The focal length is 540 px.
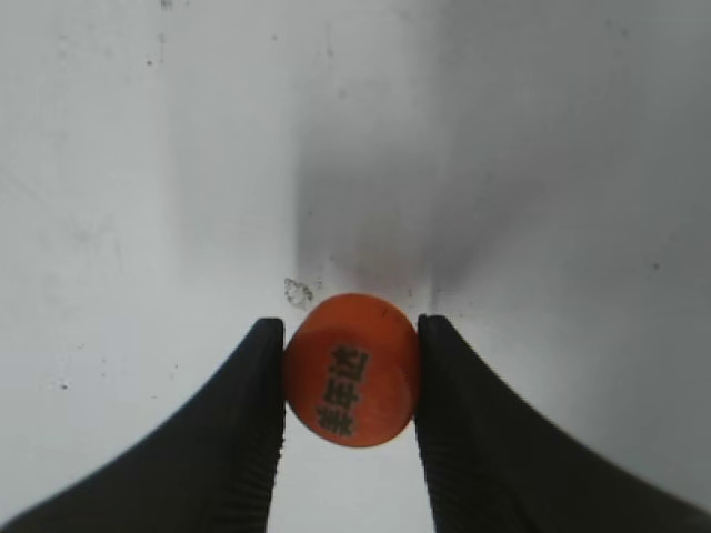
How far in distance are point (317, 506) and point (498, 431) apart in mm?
108

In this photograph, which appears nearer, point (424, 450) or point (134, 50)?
point (424, 450)

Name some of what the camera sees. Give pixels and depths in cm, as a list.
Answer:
- small orange cap (351, 368): 11.0 cm

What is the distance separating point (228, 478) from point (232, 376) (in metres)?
0.024

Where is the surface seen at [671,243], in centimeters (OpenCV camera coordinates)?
(7.1, -0.1, 12.4)

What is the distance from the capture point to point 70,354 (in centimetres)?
16.2

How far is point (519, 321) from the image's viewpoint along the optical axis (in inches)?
5.35

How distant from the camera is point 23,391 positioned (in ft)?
0.554

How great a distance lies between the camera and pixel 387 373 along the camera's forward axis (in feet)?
0.359

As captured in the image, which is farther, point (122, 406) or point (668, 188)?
point (122, 406)

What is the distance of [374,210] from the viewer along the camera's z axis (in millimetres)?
133

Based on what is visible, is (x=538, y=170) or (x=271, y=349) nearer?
(x=271, y=349)

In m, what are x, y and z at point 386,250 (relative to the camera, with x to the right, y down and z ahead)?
(0.007, 0.001, 0.136)

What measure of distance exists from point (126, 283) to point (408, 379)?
0.282 feet

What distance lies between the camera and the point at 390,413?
111 mm

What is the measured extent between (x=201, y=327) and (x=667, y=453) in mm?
127

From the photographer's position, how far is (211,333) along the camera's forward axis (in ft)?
0.497

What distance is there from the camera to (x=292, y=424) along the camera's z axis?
157 millimetres
